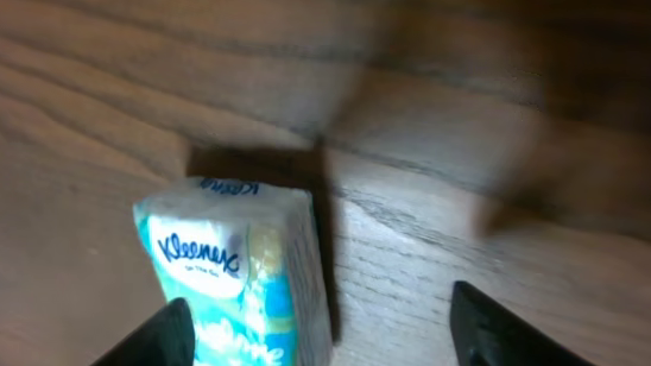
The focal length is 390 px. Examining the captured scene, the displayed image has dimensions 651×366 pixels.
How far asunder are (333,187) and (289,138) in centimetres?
1.9

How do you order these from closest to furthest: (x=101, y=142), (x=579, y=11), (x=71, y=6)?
(x=579, y=11)
(x=71, y=6)
(x=101, y=142)

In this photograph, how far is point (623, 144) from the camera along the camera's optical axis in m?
0.084

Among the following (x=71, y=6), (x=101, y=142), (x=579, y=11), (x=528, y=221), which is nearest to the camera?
(x=579, y=11)

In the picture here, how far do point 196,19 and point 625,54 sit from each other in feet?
0.332

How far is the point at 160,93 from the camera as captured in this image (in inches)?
4.83

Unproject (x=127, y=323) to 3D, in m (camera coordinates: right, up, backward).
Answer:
(-0.108, -0.077, -0.204)

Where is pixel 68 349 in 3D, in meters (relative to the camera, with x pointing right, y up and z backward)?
(-0.176, -0.114, -0.254)

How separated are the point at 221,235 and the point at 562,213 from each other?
0.280ft

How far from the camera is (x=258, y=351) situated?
0.370ft

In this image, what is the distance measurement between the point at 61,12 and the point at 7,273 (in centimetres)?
19.6

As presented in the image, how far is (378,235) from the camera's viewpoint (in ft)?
0.386

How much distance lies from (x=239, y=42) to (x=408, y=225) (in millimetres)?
70

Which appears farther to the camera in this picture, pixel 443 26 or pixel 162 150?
pixel 162 150

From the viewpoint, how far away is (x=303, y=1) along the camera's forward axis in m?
0.094

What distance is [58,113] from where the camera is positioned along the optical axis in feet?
0.479

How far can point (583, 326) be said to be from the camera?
0.349 ft

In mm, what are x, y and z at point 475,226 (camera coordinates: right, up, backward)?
(40, -12, -104)

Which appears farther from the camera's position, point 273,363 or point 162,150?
point 162,150

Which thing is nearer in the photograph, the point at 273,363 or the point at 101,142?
the point at 273,363

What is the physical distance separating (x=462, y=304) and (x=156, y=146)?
0.361 feet

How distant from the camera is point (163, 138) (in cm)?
13.1

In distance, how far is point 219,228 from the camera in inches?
4.01
